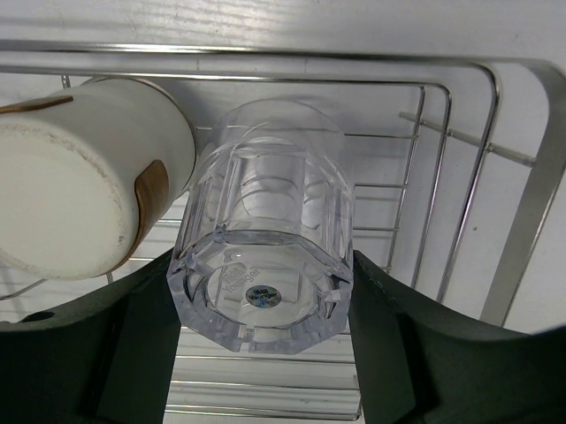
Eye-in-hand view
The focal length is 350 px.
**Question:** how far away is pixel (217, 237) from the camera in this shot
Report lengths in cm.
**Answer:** 10.4

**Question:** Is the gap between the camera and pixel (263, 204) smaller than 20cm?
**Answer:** yes

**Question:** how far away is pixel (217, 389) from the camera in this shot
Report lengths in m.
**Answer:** 0.328

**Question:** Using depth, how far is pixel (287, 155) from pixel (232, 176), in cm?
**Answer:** 2.3

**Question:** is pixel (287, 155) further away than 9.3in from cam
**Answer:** no

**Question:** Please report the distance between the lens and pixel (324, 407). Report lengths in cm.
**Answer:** 33.5

